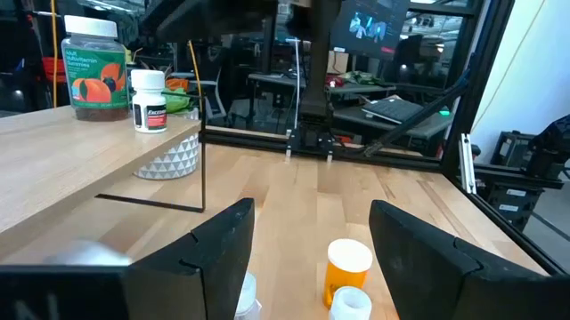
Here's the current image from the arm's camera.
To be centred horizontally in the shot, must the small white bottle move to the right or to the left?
right
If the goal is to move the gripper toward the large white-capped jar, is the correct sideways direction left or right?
left
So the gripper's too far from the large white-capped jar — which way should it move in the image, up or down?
up
